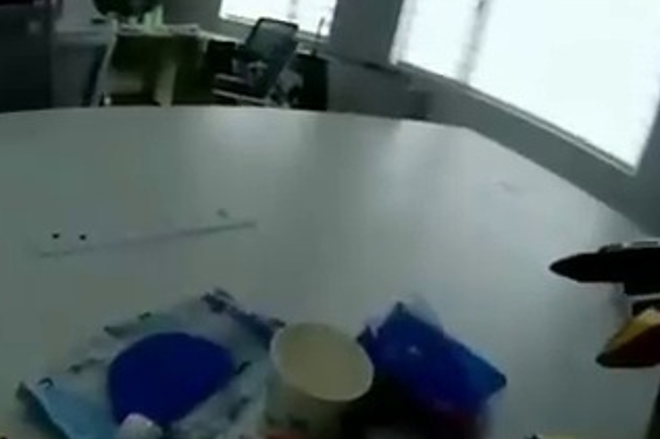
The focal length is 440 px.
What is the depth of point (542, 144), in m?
1.987
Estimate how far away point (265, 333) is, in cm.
37.0
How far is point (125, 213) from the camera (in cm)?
53.6
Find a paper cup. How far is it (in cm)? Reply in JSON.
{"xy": [321, 365], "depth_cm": 28.2}
